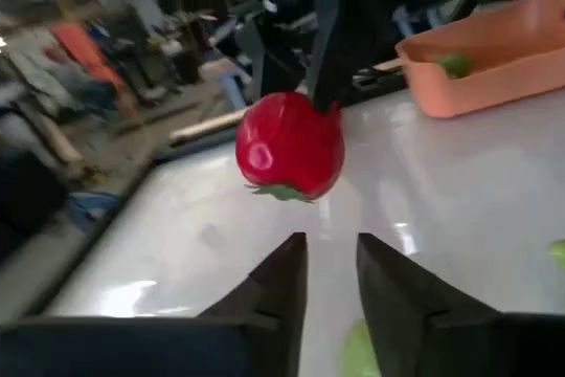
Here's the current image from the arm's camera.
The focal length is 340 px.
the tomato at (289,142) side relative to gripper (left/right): Left
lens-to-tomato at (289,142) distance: 18 cm
